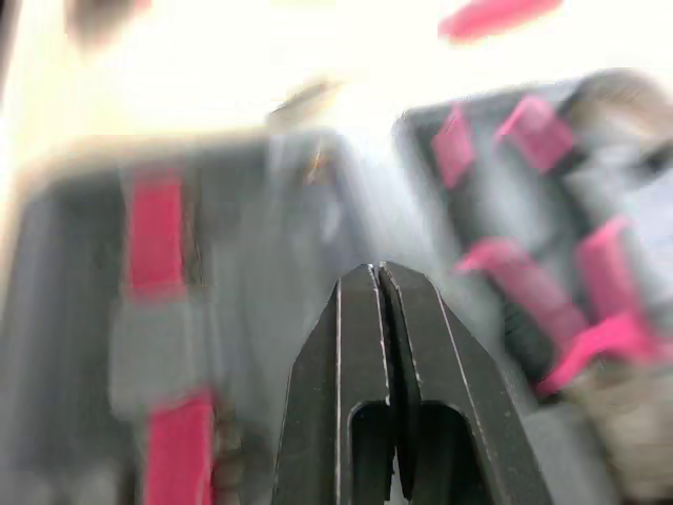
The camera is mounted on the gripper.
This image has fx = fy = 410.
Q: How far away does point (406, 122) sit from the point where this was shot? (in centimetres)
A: That's 16.9 cm.
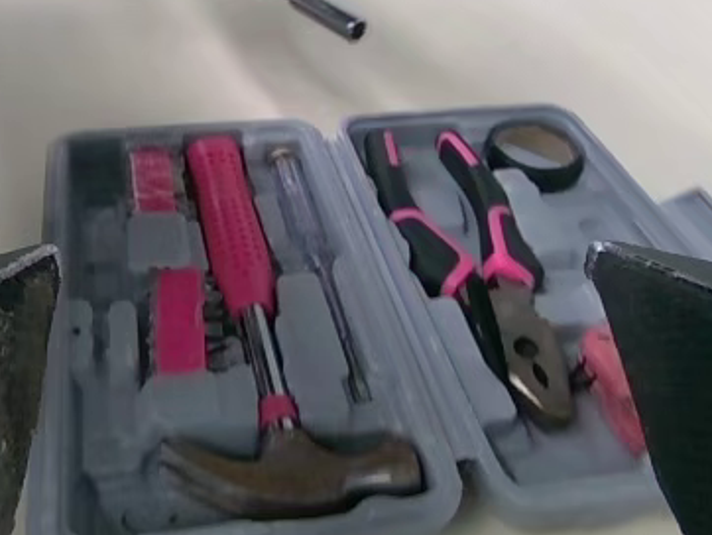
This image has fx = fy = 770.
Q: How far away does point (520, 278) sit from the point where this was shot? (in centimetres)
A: That's 29.0 cm.
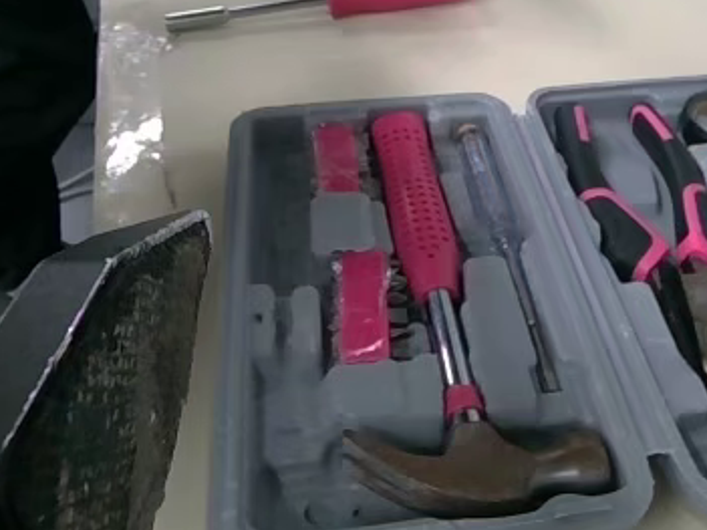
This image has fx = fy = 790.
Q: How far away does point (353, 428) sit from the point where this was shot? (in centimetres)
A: That's 24.2 cm.
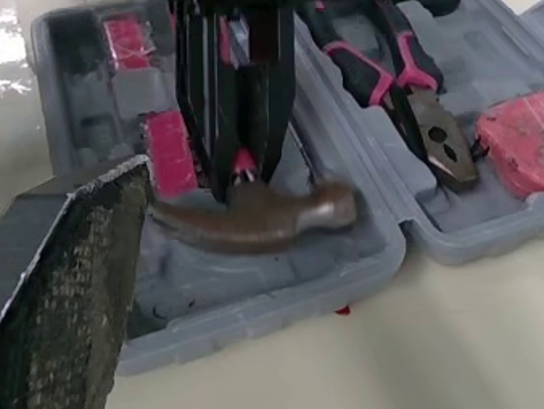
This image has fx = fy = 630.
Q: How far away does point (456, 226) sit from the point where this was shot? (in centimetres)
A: That's 25.4 cm.
